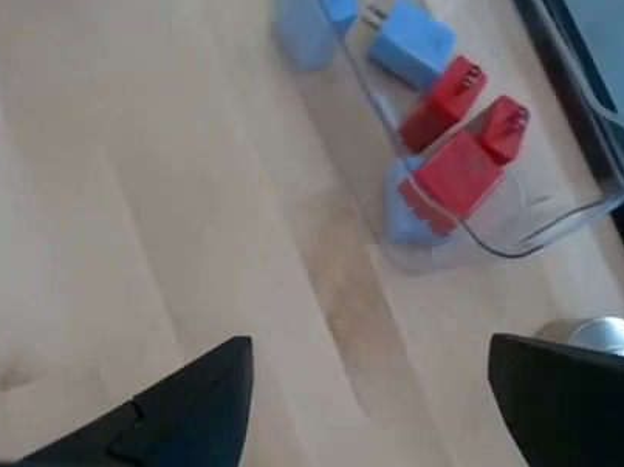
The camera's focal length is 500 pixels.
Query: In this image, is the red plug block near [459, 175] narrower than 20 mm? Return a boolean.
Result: false
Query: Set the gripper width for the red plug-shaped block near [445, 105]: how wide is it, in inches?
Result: It's about 1.1 in across.
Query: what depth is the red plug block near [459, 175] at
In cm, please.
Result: Close to 32.7 cm.
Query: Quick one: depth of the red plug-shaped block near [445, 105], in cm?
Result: I'd estimate 33.9 cm.
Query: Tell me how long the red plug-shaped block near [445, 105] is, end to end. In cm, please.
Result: About 7.5 cm, I think.
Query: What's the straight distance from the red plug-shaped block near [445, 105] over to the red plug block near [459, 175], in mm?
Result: About 51 mm.
